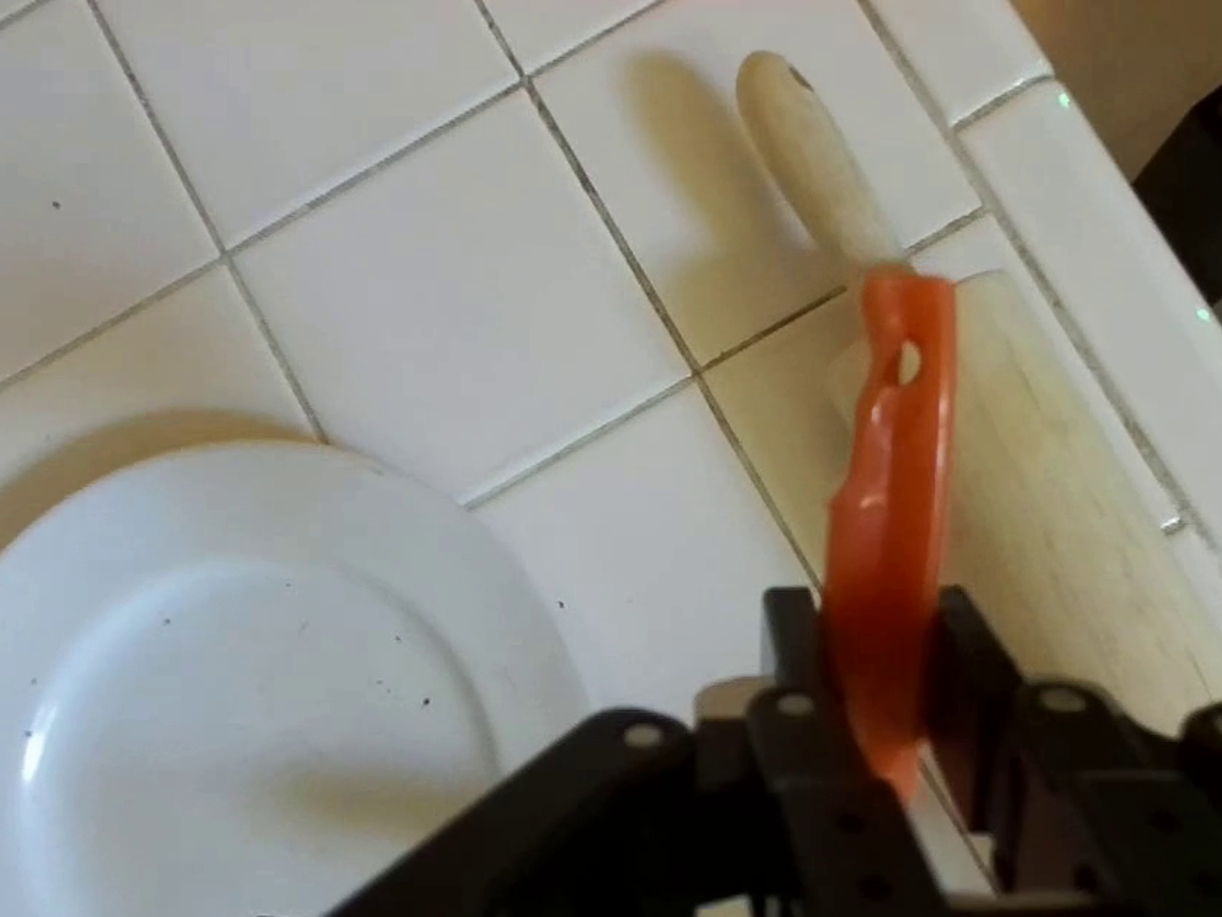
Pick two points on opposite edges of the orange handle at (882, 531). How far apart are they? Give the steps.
Physical span ≈ 1.7 cm
Edges: (829, 525), (942, 538)
Span in the image = √((942 − 829)² + (538 − 525)²) = 114 px
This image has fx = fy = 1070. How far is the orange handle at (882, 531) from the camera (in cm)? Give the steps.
Depth = focal length × physical span / span in the image = 1070 × 1.7 / 114 = 16.0 cm
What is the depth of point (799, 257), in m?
0.33
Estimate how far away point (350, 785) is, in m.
0.32
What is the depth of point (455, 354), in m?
0.34
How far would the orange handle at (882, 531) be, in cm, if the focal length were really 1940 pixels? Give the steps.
Depth = focal length × physical span / span in the image = 1940 × 1.7 / 114 = 28.9 cm
